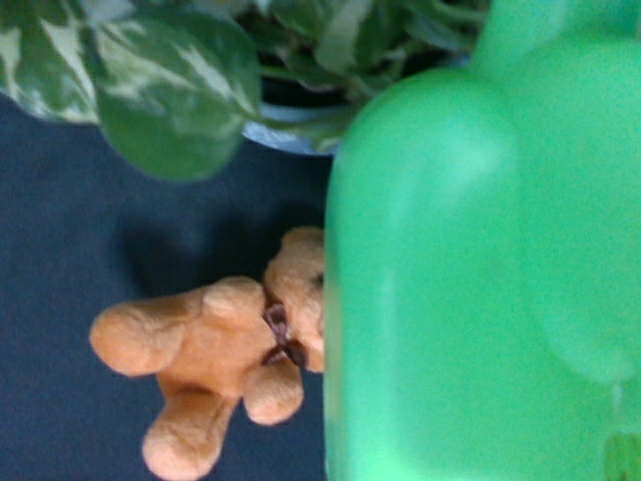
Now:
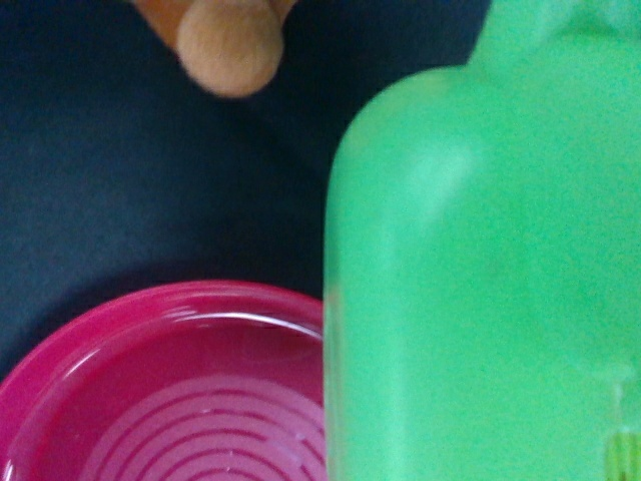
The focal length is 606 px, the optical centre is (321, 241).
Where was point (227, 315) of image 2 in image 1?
out of view
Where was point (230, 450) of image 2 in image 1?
out of view
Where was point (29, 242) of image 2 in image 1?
[3, 446]
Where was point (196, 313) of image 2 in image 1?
out of view
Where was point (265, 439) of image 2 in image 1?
out of view
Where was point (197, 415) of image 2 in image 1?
out of view
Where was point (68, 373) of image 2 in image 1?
out of view
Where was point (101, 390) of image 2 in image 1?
out of view
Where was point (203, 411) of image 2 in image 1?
out of view
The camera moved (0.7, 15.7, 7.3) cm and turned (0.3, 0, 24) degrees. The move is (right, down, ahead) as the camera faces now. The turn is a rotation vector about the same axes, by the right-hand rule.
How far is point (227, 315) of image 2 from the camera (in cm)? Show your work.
Same point in image 1: out of view, so can't triangulate
Depth by eye ≈ 21.8 cm
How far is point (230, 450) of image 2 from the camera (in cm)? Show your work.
Same point in image 1: out of view, so can't triangulate
Depth by eye ≈ 22.6 cm
